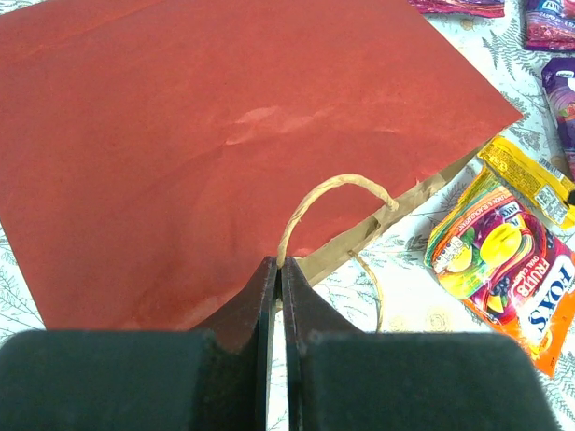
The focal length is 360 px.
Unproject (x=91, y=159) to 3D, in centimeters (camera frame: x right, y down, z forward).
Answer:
(-11.0, -3.1, 20.3)

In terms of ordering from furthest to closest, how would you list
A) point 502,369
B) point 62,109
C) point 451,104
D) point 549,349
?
point 549,349 → point 451,104 → point 62,109 → point 502,369

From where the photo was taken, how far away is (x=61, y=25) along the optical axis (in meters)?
0.24

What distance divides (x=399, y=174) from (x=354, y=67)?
8.1 cm

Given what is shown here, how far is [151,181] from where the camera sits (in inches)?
7.94

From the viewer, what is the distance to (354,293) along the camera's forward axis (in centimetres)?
34.8

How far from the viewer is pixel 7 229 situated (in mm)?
183

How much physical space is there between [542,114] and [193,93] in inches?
17.22

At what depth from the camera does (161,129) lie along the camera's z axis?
21.4cm

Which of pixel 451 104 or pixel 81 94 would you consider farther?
pixel 451 104

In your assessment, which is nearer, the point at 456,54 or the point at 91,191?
the point at 91,191

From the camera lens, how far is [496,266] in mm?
353

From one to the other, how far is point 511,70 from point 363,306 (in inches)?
14.18

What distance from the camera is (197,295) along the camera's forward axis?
7.20 inches

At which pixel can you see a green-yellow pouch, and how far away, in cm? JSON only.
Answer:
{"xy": [479, 245], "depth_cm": 35.4}

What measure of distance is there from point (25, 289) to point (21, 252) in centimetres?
15.7

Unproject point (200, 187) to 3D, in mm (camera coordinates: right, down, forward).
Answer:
(-49, -16, 204)

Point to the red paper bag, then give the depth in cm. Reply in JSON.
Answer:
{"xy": [220, 129], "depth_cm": 21.8}

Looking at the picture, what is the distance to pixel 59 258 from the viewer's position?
0.18m
